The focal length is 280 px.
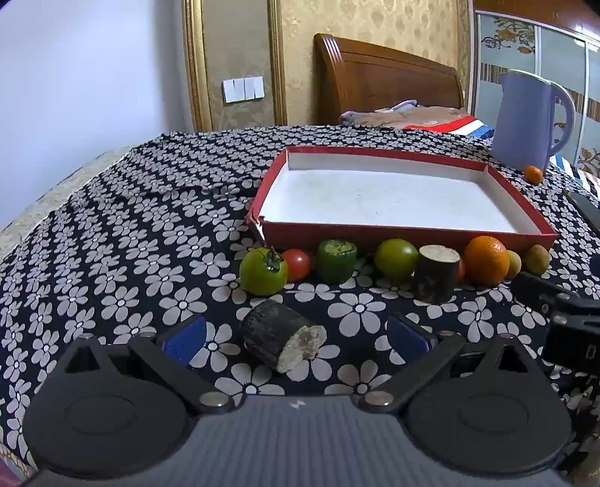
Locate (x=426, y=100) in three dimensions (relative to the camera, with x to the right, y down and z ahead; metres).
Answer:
(0.917, -1.053, 1.633)

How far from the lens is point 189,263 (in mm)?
238

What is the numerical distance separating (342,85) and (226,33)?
23.37 inches

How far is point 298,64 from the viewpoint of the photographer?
3.526ft

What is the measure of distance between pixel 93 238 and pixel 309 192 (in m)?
0.279

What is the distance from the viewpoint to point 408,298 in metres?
0.191

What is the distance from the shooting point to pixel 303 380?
0.487 ft

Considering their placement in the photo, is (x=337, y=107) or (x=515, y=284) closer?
(x=515, y=284)

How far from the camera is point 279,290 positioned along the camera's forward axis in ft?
0.646

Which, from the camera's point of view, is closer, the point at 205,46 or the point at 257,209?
the point at 257,209

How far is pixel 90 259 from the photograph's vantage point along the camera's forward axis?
0.247 m

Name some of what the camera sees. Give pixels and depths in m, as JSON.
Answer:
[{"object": "green tomato", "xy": [263, 272], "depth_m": 0.186}, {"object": "wooden headboard", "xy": [383, 81], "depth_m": 1.317}, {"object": "small red tomato", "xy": [296, 264], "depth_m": 0.214}, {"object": "upright dark stump", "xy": [437, 272], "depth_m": 0.179}]

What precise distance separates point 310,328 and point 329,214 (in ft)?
0.567

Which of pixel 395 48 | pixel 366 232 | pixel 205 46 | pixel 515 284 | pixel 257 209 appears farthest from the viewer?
pixel 395 48

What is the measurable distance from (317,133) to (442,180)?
0.338 metres

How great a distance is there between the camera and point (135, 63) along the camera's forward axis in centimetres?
70.2

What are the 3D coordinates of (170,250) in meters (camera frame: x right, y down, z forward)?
(-0.127, 0.001, 0.261)

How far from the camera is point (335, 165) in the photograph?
0.383 metres
